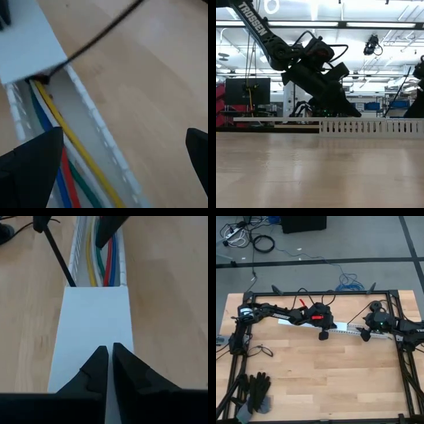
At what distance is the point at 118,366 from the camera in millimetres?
85

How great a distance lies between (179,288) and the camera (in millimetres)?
205

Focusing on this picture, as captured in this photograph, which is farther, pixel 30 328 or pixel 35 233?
pixel 35 233

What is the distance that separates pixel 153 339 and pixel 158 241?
0.487 feet

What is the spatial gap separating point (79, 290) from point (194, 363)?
0.109 meters

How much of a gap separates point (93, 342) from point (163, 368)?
0.071 m

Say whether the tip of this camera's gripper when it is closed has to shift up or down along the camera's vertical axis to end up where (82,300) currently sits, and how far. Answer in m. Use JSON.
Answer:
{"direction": "up", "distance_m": 0.034}

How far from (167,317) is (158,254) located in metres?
0.095

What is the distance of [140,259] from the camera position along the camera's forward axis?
232 millimetres

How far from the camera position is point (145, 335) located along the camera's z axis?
172 mm

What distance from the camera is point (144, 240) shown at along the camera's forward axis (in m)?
0.253

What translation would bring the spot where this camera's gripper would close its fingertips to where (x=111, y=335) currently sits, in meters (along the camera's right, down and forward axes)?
(0.002, -0.010, 0.008)

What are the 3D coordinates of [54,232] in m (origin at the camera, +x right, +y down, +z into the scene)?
(-0.074, -0.129, 0.272)

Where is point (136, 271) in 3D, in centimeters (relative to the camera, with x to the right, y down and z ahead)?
(3.7, -5.6, 22.1)

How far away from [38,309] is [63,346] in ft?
0.316

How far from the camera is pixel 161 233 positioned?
26.0 centimetres

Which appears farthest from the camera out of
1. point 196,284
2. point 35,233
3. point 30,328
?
point 35,233

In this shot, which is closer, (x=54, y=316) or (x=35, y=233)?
(x=54, y=316)

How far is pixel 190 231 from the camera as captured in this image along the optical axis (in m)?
0.261

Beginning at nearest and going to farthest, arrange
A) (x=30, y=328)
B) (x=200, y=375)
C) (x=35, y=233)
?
(x=200, y=375), (x=30, y=328), (x=35, y=233)

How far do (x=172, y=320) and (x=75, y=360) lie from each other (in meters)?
0.113

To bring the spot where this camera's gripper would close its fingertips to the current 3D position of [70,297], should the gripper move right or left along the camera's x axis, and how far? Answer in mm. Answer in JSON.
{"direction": "left", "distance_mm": 27}

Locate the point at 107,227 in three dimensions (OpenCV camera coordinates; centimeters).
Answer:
(0.3, -8.5, 17.2)

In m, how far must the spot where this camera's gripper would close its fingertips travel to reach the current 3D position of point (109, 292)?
0.049

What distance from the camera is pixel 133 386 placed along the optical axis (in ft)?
0.217

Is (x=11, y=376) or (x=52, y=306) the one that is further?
(x=52, y=306)

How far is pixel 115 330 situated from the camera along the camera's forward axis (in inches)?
4.73
